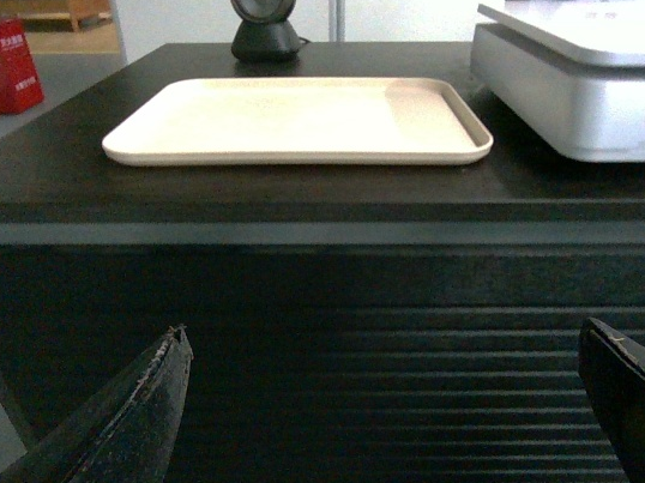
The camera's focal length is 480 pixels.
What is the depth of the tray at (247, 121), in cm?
41.4
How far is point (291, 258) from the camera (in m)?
0.33
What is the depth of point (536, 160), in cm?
36.4
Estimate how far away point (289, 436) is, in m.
0.41
